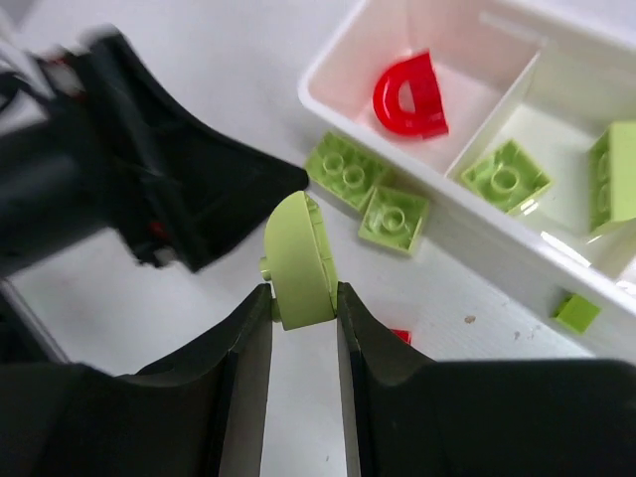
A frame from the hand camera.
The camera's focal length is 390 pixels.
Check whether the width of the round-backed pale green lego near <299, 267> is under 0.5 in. No
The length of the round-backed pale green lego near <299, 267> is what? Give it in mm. About 43 mm
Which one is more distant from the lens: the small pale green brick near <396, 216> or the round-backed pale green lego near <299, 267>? The small pale green brick
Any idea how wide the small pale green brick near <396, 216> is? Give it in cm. About 3 cm
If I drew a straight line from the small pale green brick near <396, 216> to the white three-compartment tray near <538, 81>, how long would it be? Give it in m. About 0.10 m
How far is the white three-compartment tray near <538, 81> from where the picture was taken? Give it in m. About 0.21 m
